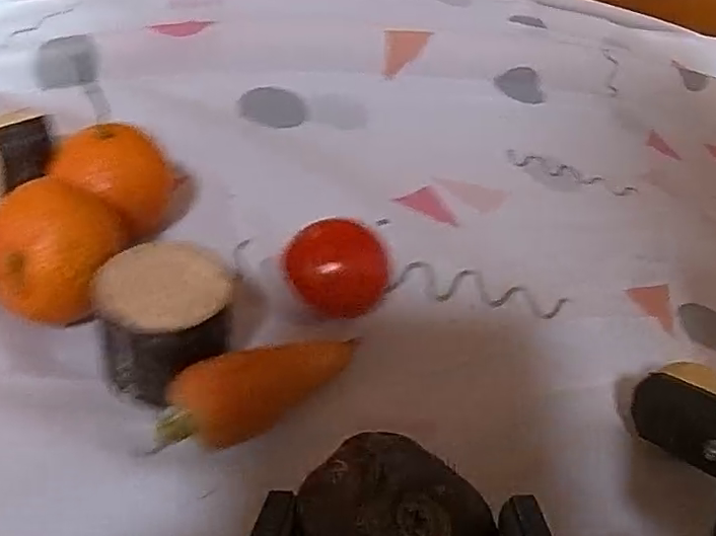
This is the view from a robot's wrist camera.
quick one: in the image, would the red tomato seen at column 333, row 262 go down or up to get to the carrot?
down
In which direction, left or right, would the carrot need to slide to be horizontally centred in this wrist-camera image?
right
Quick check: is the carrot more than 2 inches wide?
no
